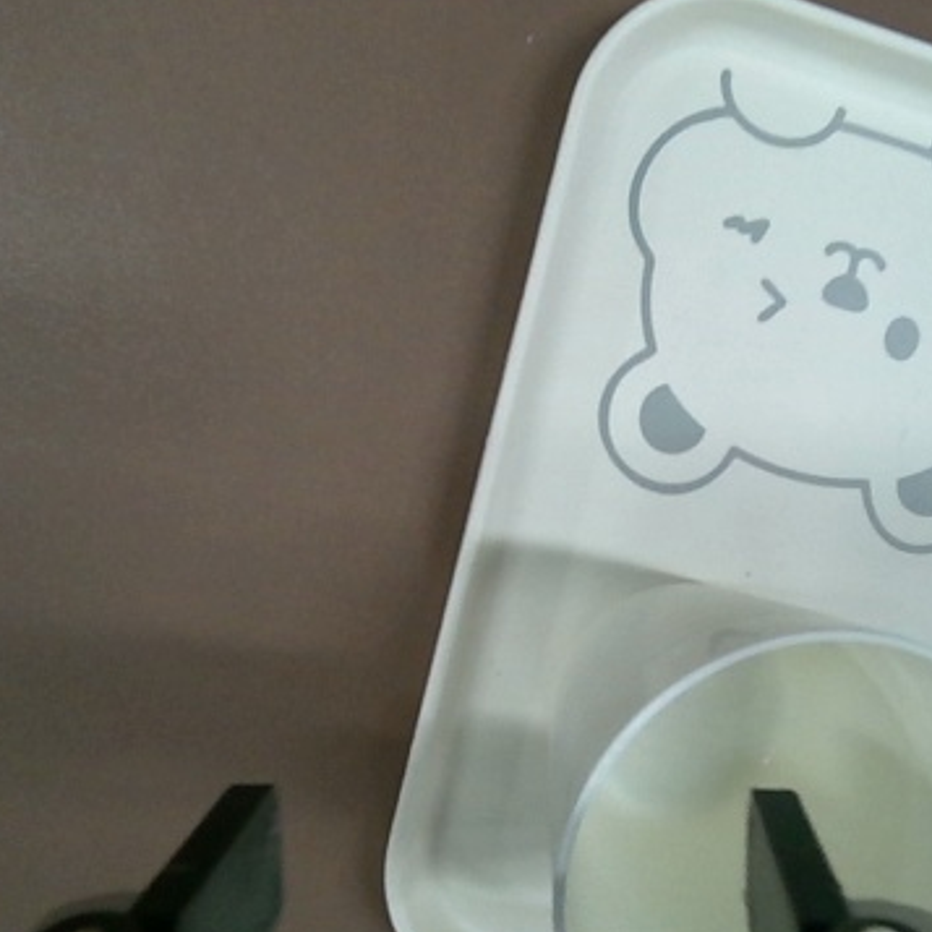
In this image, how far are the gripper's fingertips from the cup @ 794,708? The gap is 82 millimetres.
